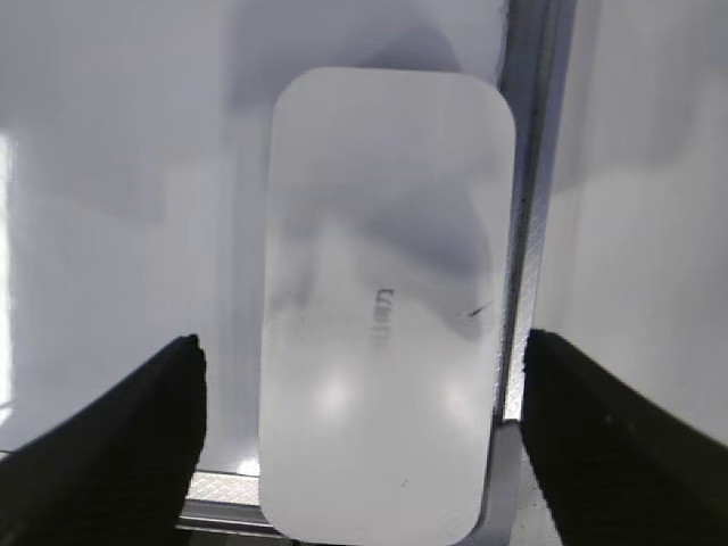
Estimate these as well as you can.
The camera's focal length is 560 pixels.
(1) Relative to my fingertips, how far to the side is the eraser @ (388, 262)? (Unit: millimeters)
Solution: I'd say 7mm right.
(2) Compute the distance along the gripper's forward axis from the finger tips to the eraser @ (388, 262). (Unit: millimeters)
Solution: I'd say 28mm.
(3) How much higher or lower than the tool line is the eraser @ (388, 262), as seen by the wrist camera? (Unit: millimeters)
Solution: Jog 12mm up.
